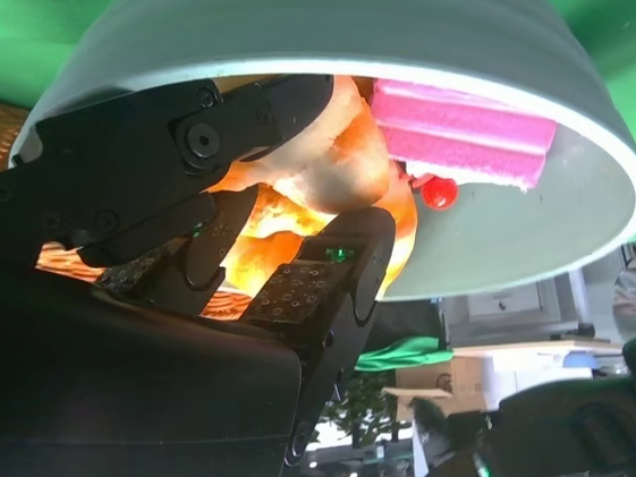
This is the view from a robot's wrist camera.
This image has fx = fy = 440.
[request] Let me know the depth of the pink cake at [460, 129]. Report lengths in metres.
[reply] 0.135 m
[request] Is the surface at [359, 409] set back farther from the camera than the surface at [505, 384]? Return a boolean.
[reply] True
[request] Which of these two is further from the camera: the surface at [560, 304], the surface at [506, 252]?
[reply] The surface at [560, 304]
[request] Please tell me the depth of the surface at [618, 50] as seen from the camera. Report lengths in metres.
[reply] 0.210 m
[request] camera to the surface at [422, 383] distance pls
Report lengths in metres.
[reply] 2.325 m
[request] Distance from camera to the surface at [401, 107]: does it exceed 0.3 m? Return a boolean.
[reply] False
